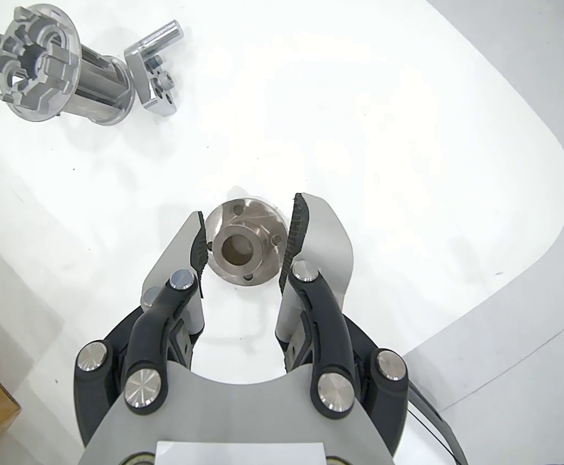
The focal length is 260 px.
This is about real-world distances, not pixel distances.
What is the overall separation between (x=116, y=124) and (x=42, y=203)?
0.302 feet

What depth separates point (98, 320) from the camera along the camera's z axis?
0.195 meters

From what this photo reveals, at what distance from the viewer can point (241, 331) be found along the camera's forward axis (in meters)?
0.184

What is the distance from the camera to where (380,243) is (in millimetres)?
160

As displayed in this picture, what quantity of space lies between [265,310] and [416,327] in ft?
0.305

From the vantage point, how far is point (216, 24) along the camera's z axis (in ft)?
0.468

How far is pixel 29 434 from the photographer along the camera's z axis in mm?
241

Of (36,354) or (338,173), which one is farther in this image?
(36,354)

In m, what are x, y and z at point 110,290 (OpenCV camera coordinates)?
(-0.130, 0.045, 0.188)

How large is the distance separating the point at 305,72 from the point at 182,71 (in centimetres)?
7.7

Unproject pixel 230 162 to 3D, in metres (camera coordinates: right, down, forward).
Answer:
(-0.033, -0.044, 0.159)

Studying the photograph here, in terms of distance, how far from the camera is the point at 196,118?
15.6 cm

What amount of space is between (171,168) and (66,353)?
0.188 meters

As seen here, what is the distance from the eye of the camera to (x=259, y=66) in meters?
0.146

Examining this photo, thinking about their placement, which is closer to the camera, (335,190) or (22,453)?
(335,190)

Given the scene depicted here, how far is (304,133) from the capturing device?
0.152 m

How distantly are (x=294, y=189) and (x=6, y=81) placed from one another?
0.165 meters

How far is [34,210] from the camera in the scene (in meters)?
0.183

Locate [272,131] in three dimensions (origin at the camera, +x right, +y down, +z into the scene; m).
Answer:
(-0.007, -0.061, 0.153)

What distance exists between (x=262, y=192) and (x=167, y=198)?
6.5 centimetres

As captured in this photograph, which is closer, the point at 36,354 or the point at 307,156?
the point at 307,156
